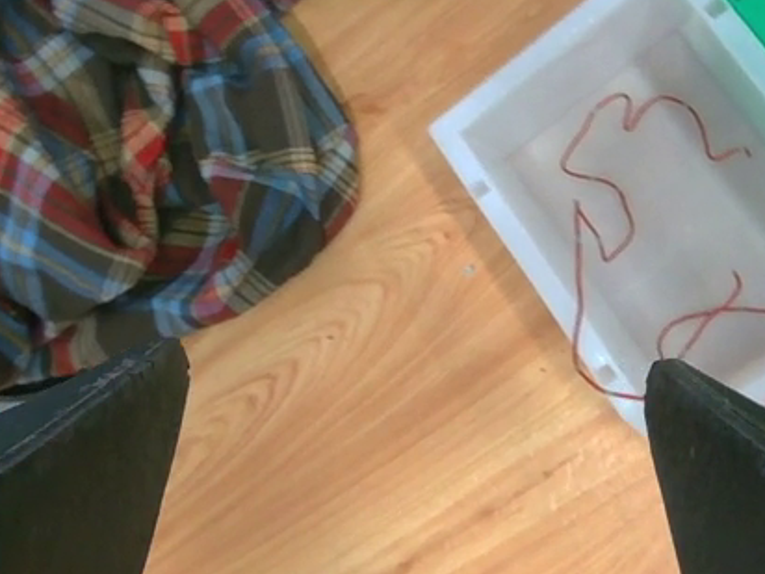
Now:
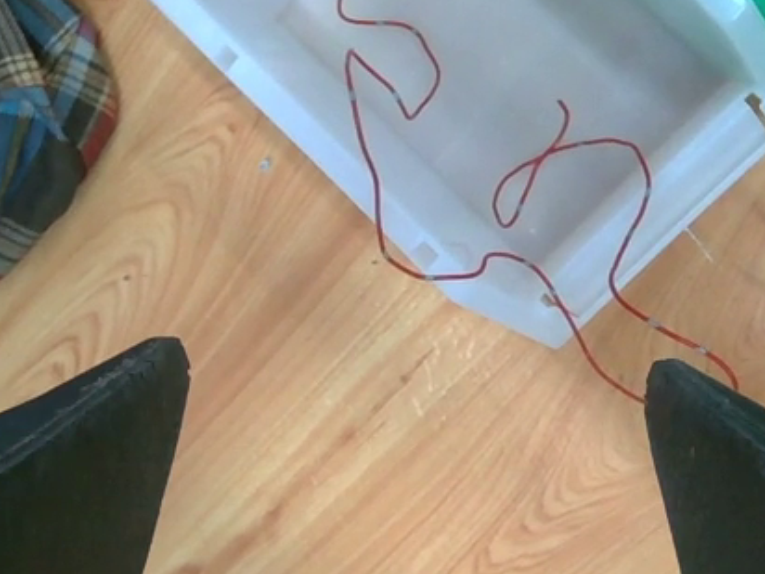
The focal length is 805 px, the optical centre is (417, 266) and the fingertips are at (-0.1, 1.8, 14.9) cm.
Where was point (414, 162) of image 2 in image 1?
[597, 294]
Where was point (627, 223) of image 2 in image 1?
out of view
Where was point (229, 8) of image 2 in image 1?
[483, 147]
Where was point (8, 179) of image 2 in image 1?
[266, 240]
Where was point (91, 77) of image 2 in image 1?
[346, 173]
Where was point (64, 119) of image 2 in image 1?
[319, 203]
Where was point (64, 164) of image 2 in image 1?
[311, 237]
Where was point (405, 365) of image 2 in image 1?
[550, 462]
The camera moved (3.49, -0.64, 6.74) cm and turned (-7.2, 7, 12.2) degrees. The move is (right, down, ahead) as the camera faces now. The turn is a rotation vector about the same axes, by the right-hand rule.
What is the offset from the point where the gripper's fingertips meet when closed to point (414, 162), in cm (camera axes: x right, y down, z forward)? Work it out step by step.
In image 1: (597, 294)
Lens distortion: small
With the camera's turn undone = (597, 294) rotated by (7.2, -7, -12.2) degrees = (489, 166)
Disparity in x = 489 − 414 = 75 px
Pixels from centre = 489 − 417 = 72 px
Depth = (focal length × move right − pixels from centre × move ahead) ÷ disparity = (805 × 3.49 − 72 × 6.74) ÷ 75 = (2809.45 − 485.28) ÷ 75 = 2324.17 ÷ 75 = 31.0 cm
Right of the camera = (x − centre x) × depth ÷ focal length = (414 − 417) × 31.0 ÷ 805 = -0.1 cm
Down from the camera = (y − centre y) × depth ÷ focal length = (162 − 266) × 31.0 ÷ 805 = -4.0 cm
Offset = (right, down, depth) − fingertips = (-0.1, -4.0, 31.0) − (-0.1, 1.8, 14.9) = (0.0, -5.8, 16.1) cm
Between the fingers? no
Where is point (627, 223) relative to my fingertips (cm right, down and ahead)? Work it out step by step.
In image 1: out of view, so can't triangulate
Depth by eye ≈ 26.8 cm
Right of the camera = (x − centre x) × depth ÷ focal length = (627 − 417) × 26.8 ÷ 805 = 7.0 cm
Down from the camera = (y − centre y) × depth ÷ focal length = (223 − 266) × 26.8 ÷ 805 = -1.4 cm
Offset = (right, down, depth) − fingertips = (7.0, -1.4, 26.8) − (-0.1, 1.8, 14.9) = (7.1, -3.2, 11.9) cm
Between the fingers? no
